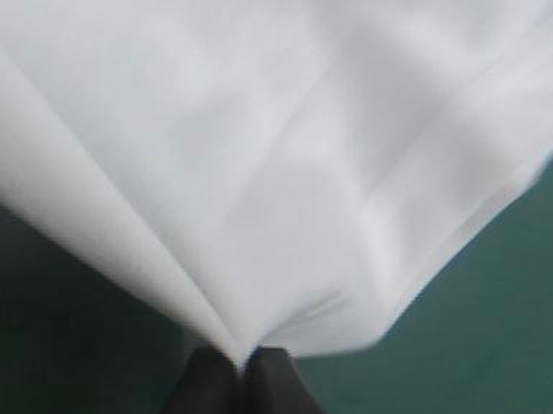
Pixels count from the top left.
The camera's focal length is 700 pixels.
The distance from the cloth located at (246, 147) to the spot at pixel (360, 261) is 4.1 cm.
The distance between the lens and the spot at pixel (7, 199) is 16.4 cm.
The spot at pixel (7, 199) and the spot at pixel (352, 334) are 9.3 cm apart.
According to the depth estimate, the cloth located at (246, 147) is 16.9 cm from the camera.
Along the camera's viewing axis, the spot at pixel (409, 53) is 17.4 cm out.
